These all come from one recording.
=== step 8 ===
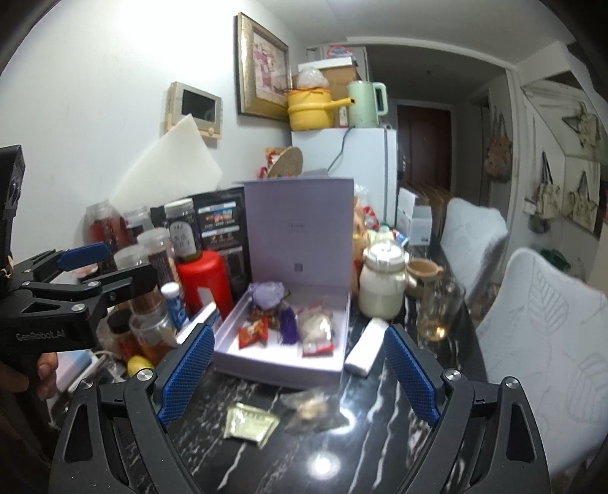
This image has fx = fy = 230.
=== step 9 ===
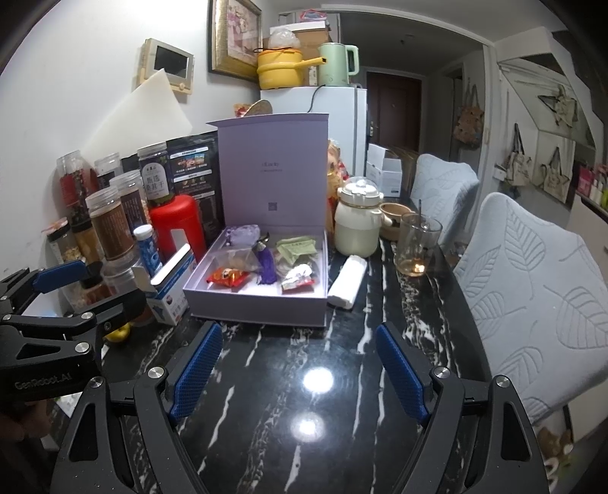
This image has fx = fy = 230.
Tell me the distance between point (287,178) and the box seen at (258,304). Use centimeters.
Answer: Looks like 25.9 centimeters.
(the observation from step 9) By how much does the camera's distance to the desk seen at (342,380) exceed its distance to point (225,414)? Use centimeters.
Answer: The desk seen at (342,380) is 4.1 centimeters farther back.
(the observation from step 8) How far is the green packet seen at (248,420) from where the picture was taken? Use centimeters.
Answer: It's about 26.9 centimeters away.
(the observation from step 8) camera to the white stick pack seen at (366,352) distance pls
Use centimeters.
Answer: Roughly 37.1 centimeters from the viewpoint.
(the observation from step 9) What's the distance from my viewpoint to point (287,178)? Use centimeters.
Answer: Approximately 44.7 centimeters.
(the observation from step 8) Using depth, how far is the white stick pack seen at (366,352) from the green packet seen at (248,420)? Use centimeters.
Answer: Somewhere around 22.5 centimeters.
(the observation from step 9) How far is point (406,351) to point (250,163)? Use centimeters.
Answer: That's roughly 44.5 centimeters.
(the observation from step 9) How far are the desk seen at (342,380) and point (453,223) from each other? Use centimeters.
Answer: The distance is about 51.0 centimeters.
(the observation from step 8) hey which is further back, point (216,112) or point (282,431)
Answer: That would be point (216,112).
